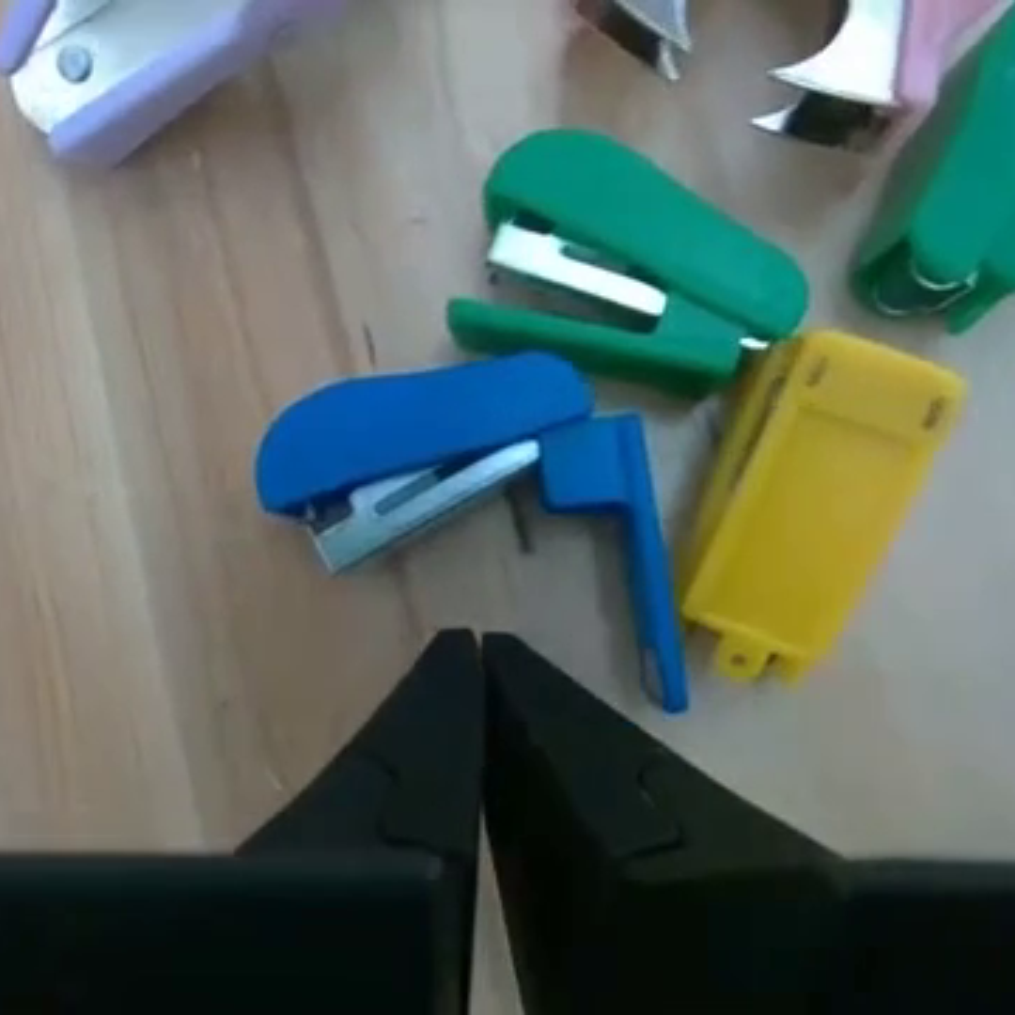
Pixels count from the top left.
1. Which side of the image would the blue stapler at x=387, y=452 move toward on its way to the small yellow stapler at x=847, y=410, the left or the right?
Right
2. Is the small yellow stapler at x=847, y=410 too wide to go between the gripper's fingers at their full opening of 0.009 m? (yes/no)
Yes
